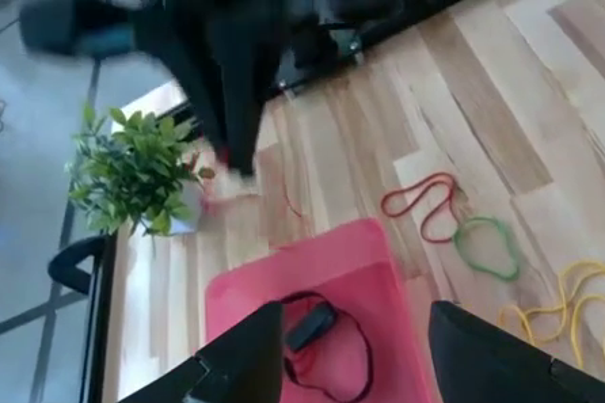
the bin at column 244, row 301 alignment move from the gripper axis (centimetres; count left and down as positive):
[9.8, 15.9]
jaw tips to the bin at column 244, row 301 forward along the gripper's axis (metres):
0.325
